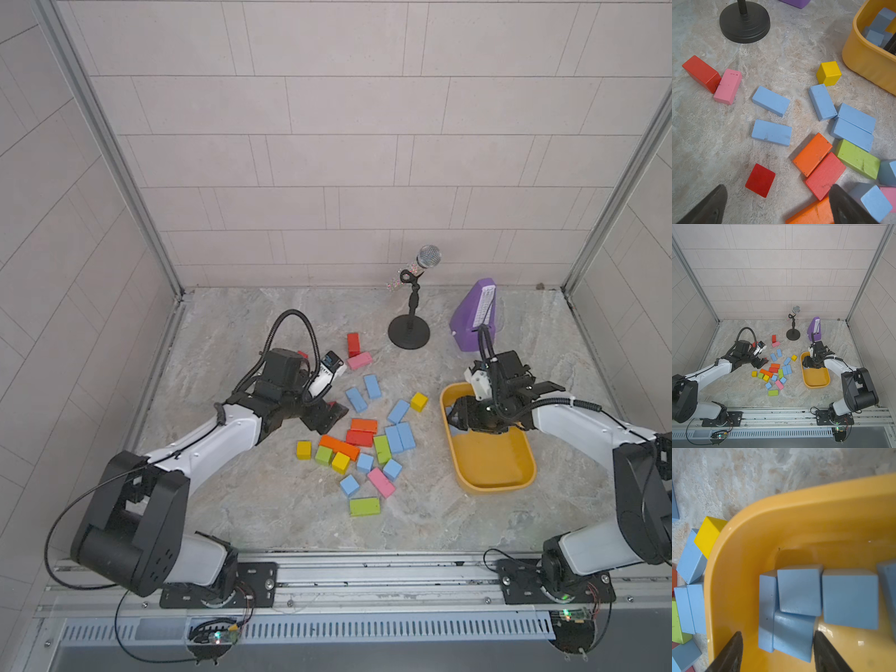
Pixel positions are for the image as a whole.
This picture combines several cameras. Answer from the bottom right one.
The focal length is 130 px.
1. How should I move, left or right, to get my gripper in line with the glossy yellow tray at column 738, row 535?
left
